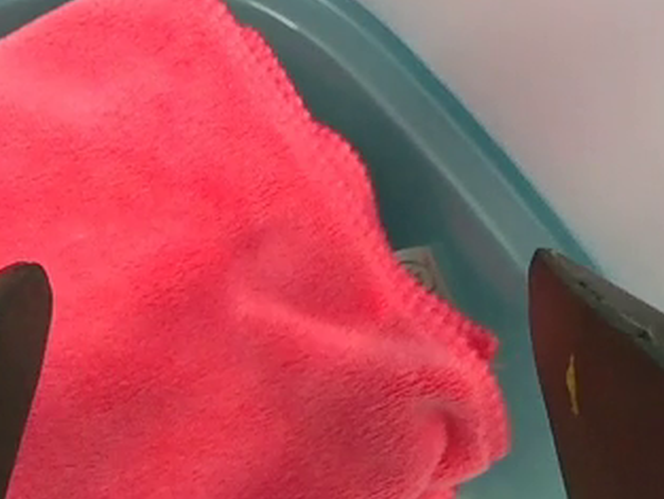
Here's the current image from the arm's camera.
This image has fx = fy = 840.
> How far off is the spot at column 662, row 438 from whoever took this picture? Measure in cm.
10
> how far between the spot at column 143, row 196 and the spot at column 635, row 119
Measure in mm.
114
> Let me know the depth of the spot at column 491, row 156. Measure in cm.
22
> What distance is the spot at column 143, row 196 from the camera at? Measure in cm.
20
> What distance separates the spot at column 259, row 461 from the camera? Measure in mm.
191
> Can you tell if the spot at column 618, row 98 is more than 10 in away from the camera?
no
